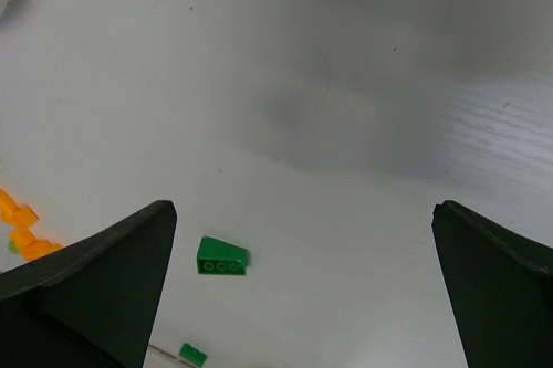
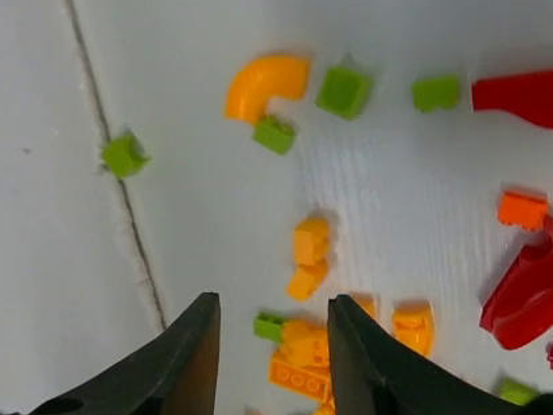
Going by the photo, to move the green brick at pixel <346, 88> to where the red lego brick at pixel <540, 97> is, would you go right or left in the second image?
Right

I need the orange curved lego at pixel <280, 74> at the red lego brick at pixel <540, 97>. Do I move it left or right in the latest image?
Right

